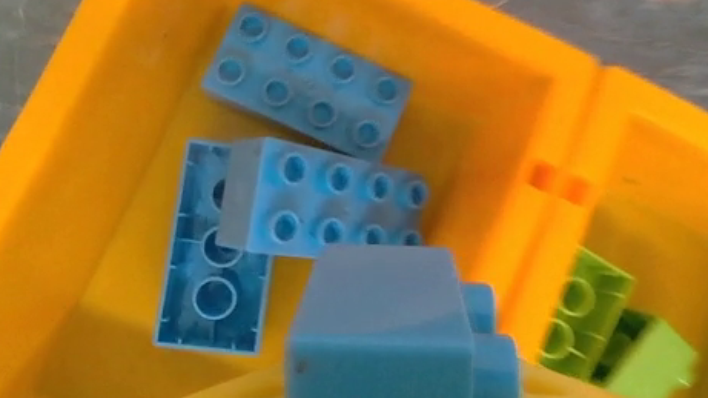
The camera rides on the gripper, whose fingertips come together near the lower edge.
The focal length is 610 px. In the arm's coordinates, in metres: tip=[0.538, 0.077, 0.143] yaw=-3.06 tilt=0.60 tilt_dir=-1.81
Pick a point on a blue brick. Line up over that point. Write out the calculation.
Blue brick: pixel (375, 360)
Going straight down, the gripper lands at: (397, 386)
Gap right in the picture ≈ -0.009 m
Gap up in the picture ≈ 0.011 m
Picture right, in the arm's axes = (cos(yaw), sin(yaw)) = (cos(-3.06), sin(-3.06)) = (-0.997, -0.082)
Picture up, in the arm's axes = (-sin(yaw), cos(yaw)) = (0.082, -0.997)
Move = gap right × picture right + gap up × picture up = -0.009 × (-0.997, -0.082) + 0.011 × (0.082, -0.997) = (0.010, -0.010) m
New position = tip + move = (0.538, 0.077) + (0.010, -0.010) = (0.548, 0.067) m
Distance to move = √(0.010² + (-0.010)²) = 0.014 m
Lined up before moving (within 0.02 m)? 0.014 < 0.02, so yes
